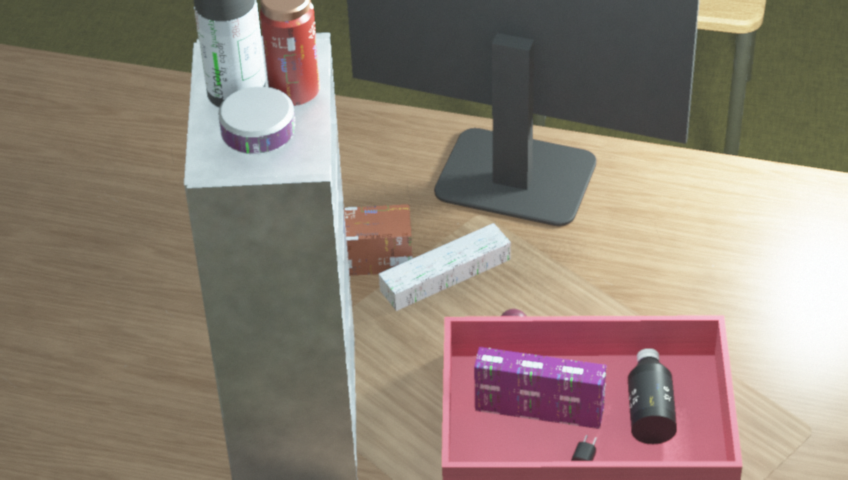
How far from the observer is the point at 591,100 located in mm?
2759

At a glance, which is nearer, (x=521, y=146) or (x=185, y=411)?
(x=185, y=411)

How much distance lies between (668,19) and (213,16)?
754mm

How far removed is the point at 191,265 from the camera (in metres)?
2.81

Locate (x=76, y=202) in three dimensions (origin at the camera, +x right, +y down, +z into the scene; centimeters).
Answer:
(-52.8, -5.7, 291.3)

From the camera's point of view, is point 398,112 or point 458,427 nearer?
point 458,427

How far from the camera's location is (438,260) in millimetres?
2750

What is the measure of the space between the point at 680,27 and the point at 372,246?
53.4 centimetres

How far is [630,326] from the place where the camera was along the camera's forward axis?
261.3 cm

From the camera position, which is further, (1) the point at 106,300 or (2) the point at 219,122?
(1) the point at 106,300

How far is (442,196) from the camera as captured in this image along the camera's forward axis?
288.4cm

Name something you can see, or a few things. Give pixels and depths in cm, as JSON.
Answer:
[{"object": "can", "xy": [256, 120], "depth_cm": 214.7}, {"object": "box", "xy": [539, 387], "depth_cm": 252.9}]

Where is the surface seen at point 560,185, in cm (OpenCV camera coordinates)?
(20.6, -8.2, 289.3)

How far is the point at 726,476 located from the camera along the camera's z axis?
2436 mm

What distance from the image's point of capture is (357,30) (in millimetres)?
2815

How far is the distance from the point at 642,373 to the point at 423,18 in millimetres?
611

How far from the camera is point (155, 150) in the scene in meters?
2.99

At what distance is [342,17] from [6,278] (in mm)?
1618
